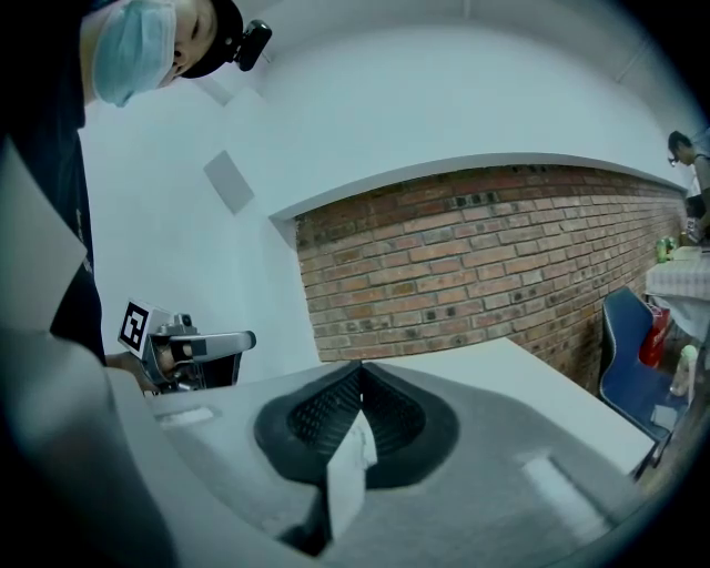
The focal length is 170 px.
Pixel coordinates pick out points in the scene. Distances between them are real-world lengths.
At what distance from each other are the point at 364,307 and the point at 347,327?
0.381 feet

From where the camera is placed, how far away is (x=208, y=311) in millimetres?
446

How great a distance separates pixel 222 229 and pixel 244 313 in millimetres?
347

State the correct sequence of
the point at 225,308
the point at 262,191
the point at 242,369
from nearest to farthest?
the point at 225,308 → the point at 242,369 → the point at 262,191

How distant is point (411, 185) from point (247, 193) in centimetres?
67.0

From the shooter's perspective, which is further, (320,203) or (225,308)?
(320,203)

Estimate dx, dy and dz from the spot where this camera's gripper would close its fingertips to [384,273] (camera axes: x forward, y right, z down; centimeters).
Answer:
(55.8, 10.8, -8.9)

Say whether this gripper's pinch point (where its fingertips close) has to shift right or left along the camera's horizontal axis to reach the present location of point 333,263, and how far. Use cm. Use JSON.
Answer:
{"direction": "left", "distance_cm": 10.4}

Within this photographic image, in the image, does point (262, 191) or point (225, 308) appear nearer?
point (225, 308)

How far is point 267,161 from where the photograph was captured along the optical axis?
0.61 meters

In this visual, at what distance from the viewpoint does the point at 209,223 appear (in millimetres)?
488

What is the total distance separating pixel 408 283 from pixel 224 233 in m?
0.76

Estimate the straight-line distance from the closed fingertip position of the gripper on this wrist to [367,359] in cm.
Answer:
64.7

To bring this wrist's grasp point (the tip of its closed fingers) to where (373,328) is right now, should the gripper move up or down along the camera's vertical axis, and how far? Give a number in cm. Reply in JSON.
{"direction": "down", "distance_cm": 14.0}

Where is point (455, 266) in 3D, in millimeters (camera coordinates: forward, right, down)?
(596, 371, -60)

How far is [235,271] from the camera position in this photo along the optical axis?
57.9 cm

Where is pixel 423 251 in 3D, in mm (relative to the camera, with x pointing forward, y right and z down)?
(626, 250, -121)

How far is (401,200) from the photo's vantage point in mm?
640

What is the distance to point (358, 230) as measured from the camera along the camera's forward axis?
2.255 ft

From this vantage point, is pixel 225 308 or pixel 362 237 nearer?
pixel 225 308

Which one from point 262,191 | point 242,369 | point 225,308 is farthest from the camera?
point 262,191

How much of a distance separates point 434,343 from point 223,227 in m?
0.96

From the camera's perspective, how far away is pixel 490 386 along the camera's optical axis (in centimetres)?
33.4

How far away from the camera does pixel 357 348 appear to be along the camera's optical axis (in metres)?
0.70

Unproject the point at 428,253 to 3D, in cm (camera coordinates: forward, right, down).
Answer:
(62.1, 27.1, -11.2)

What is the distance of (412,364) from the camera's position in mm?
575

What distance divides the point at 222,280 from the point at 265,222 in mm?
282
